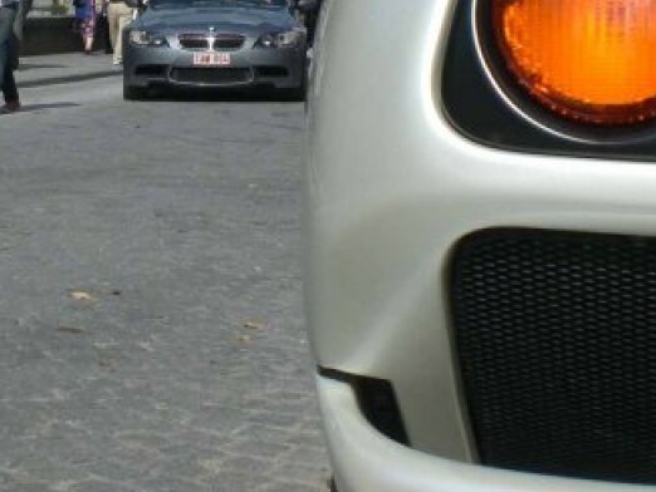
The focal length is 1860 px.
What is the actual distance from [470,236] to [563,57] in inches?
7.5

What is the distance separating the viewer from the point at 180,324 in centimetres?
596

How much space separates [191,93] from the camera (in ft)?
62.8

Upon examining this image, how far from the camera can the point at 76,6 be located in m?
36.1

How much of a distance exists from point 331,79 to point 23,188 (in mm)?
7908

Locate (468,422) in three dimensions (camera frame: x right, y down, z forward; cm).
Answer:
(14, 17, 185)

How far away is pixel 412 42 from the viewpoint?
5.92 ft

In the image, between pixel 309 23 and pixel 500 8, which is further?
pixel 309 23

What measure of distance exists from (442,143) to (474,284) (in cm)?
14

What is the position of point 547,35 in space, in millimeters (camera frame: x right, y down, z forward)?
(206, -198, 1748)

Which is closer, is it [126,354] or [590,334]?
[590,334]

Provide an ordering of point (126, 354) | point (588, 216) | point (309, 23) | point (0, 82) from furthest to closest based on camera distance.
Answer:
point (309, 23) → point (0, 82) → point (126, 354) → point (588, 216)

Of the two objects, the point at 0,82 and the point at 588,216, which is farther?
the point at 0,82

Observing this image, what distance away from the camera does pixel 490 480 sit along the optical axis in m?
1.75

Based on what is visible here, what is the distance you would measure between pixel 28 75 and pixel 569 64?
22142mm

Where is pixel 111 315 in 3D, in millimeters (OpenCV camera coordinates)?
(-708, 228, 6058)

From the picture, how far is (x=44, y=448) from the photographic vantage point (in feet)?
14.0

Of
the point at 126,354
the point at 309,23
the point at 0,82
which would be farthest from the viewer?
the point at 309,23

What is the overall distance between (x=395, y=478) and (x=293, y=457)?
2.52 metres

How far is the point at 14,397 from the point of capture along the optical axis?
4.80m

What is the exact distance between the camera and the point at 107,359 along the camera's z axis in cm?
534

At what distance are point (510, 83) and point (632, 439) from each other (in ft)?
1.18

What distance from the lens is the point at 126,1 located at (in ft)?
95.9
